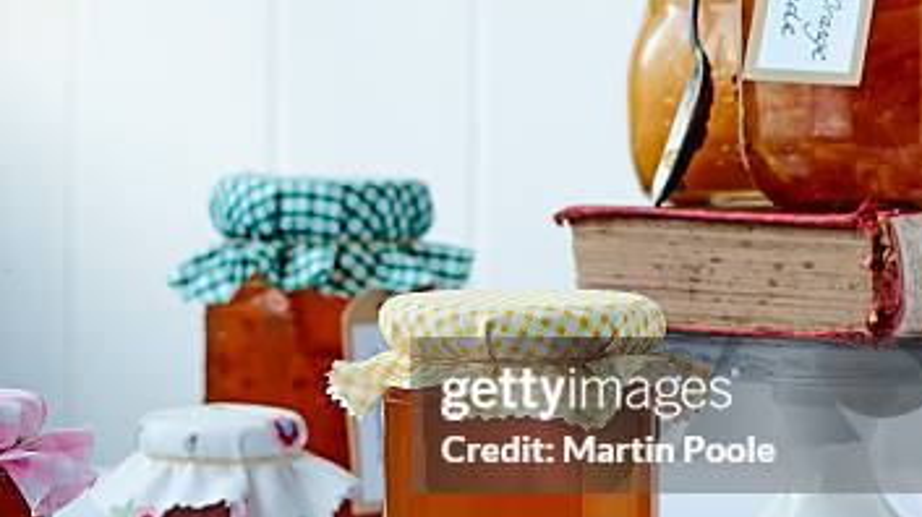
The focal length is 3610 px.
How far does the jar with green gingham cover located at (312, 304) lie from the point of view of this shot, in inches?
About 51.6 inches.

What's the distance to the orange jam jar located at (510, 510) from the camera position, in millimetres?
About 1005 millimetres.

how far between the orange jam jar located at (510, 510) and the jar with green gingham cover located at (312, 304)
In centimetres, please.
About 31.7 centimetres.

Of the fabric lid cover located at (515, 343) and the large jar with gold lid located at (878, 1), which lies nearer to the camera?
The fabric lid cover.

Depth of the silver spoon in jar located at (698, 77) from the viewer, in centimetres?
About 126.8 centimetres.

